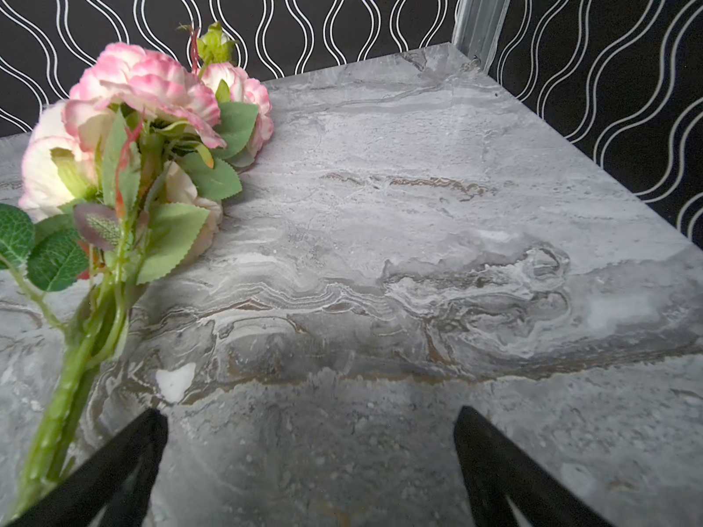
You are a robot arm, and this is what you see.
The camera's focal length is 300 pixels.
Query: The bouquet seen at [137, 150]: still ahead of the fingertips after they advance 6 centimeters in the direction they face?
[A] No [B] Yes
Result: B
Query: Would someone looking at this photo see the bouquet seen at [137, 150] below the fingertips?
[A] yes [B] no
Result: B
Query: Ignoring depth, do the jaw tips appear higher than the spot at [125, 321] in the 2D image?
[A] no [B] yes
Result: A
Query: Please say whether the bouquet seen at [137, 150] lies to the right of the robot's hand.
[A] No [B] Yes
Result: A
